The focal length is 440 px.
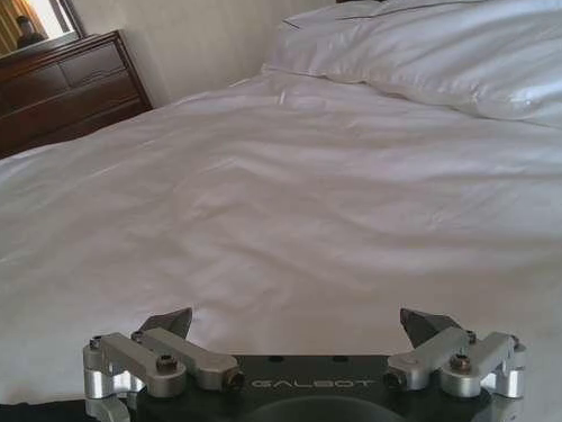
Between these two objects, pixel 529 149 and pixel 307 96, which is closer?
pixel 529 149

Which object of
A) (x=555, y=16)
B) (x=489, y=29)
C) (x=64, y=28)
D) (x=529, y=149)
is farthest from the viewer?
(x=64, y=28)

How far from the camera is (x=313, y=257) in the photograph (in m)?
0.450

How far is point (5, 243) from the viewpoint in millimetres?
719

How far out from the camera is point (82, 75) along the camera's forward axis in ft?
8.667

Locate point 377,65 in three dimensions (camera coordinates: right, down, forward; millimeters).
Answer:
(173, -261, 799)

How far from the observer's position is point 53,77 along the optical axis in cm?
260.2

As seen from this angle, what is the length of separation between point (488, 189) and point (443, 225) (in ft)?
0.226

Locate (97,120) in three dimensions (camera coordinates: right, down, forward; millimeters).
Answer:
(-1154, -564, 2752)

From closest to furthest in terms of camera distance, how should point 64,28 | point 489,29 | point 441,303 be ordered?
point 441,303 → point 489,29 → point 64,28

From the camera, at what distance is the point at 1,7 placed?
2751mm

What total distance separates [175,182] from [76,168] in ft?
1.319

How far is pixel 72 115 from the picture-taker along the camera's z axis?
2702 millimetres

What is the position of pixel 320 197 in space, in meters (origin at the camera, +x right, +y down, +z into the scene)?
(0.049, -0.016, 0.547)

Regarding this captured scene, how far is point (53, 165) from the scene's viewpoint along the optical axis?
1.094 metres

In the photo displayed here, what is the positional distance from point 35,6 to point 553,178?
3.262 meters

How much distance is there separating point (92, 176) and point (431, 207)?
70.8 cm

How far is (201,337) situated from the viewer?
40.2 cm

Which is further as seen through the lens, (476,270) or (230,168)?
(230,168)

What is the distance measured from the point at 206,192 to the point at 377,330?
37.6cm

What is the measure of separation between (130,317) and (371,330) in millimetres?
247

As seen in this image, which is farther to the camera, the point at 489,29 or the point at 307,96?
the point at 307,96

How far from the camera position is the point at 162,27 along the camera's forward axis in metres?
3.079
